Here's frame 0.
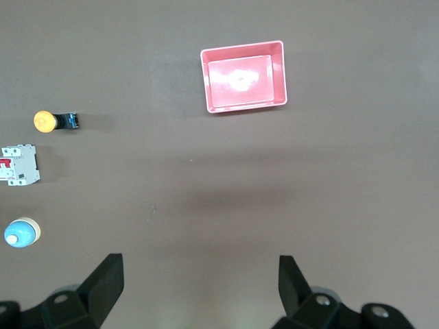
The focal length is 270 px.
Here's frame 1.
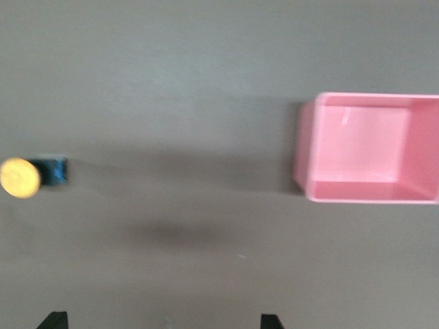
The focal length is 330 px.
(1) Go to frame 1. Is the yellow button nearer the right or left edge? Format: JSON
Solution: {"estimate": "left"}
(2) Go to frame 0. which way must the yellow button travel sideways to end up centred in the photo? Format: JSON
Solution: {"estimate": "right"}
